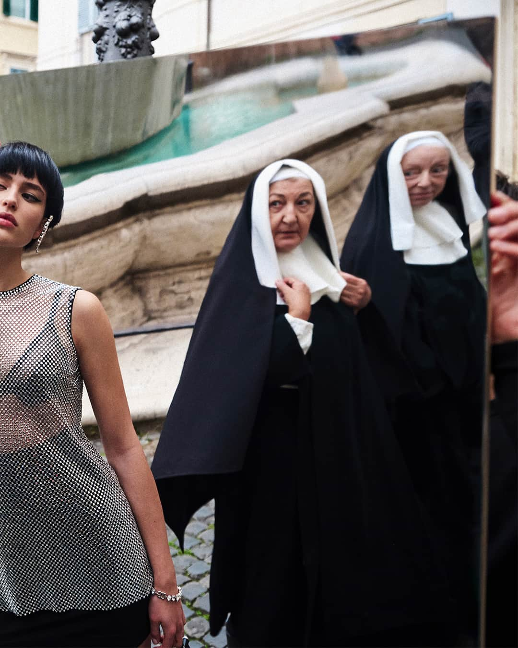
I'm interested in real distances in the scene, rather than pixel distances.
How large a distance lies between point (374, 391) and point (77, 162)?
1092 millimetres

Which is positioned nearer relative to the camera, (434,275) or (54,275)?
(434,275)

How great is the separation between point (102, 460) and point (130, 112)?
99 cm

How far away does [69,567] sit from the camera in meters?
1.41

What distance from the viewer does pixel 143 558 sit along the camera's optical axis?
57.7 inches

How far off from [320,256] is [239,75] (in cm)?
54

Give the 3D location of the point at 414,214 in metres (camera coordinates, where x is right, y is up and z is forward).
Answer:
(0.40, 0.28, 1.60)

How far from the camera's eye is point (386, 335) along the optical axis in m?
1.60

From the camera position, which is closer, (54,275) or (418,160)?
(418,160)

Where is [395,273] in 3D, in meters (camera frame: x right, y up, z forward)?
(0.35, 0.13, 1.61)

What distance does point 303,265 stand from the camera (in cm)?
164

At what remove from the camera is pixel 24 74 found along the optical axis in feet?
6.25

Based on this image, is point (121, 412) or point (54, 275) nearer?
point (121, 412)

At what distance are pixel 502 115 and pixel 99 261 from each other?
1674 mm

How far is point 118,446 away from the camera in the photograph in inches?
58.5

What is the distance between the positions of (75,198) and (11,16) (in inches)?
581

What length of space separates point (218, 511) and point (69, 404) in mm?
551

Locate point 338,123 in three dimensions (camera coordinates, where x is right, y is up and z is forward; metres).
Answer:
(0.21, 0.52, 1.62)

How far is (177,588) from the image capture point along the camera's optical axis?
1501mm

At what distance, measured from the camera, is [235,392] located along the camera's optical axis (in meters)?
1.63

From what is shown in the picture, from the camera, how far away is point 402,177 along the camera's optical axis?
62.2 inches
